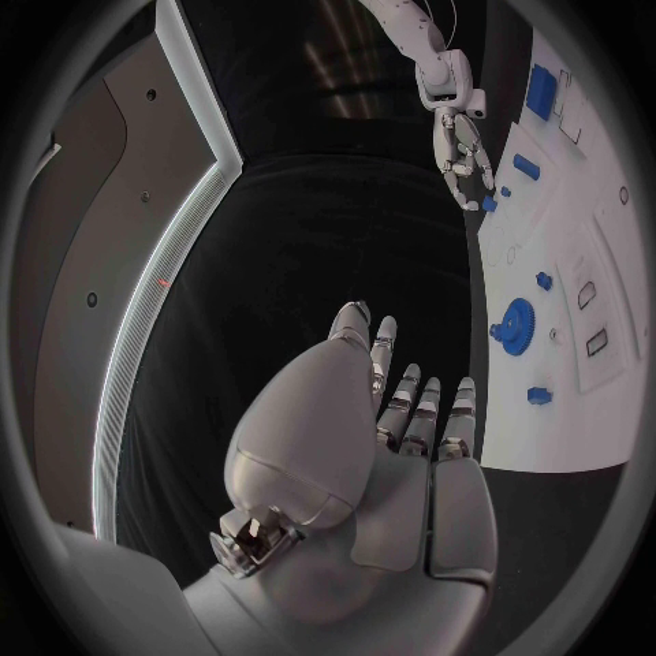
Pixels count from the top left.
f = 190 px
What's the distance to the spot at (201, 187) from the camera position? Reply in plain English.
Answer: The spot at (201, 187) lies at roughly 1.102 meters from the camera.
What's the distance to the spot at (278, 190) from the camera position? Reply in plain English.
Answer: The spot at (278, 190) lies at roughly 1.035 meters from the camera.
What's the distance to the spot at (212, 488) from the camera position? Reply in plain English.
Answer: The spot at (212, 488) lies at roughly 0.459 meters from the camera.
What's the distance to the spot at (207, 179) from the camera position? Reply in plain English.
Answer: The spot at (207, 179) lies at roughly 1.142 meters from the camera.
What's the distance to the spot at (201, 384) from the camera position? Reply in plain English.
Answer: The spot at (201, 384) lies at roughly 0.616 meters from the camera.
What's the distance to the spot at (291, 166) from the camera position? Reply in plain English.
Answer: The spot at (291, 166) lies at roughly 1.165 meters from the camera.
